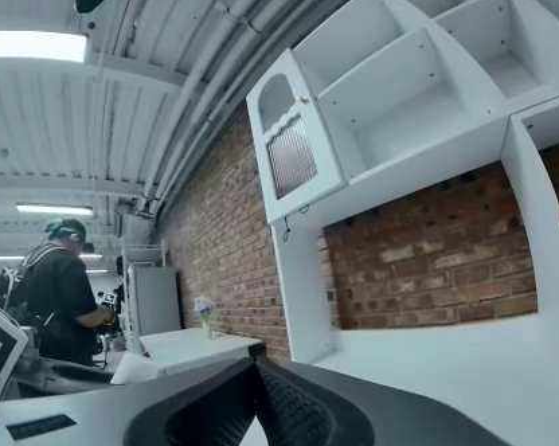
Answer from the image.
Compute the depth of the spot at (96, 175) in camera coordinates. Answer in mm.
approx. 2142 mm

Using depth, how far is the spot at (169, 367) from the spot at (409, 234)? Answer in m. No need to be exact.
approx. 1.13 m

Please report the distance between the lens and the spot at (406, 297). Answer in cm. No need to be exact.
approx. 61 cm

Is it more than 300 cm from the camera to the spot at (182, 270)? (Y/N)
N

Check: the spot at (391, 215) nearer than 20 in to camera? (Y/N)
N

